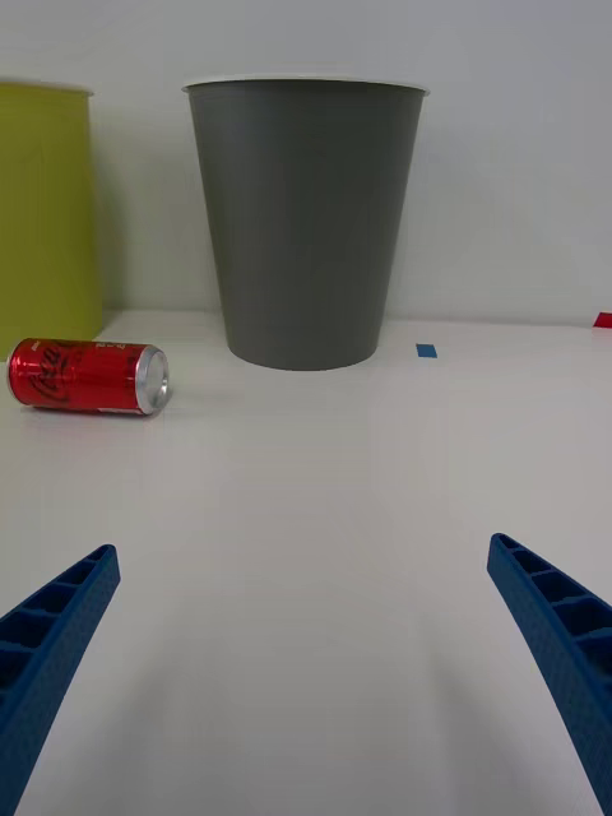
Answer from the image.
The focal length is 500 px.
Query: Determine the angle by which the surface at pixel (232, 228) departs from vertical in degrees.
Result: 7
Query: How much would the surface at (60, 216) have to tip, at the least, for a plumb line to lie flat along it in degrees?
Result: 5
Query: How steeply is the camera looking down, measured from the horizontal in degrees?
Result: 28
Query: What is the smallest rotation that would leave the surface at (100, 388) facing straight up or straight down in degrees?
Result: 82
